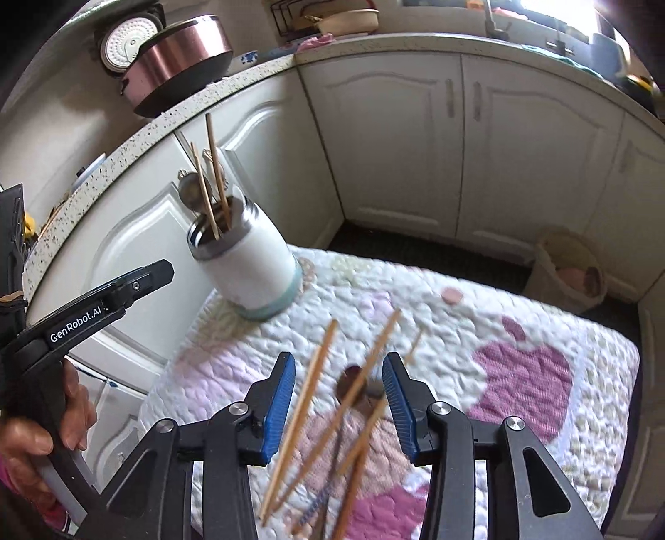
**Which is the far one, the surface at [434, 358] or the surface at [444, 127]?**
surface at [444, 127]

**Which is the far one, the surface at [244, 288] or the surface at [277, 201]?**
surface at [277, 201]

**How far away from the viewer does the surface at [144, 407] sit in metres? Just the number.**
0.276

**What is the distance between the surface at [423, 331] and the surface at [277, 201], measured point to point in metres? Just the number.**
0.579

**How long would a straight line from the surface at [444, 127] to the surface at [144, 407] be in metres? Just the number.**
0.884

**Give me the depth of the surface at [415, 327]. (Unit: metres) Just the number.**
0.259

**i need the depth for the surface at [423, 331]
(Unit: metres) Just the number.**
0.254

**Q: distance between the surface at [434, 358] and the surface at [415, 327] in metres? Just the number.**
0.039

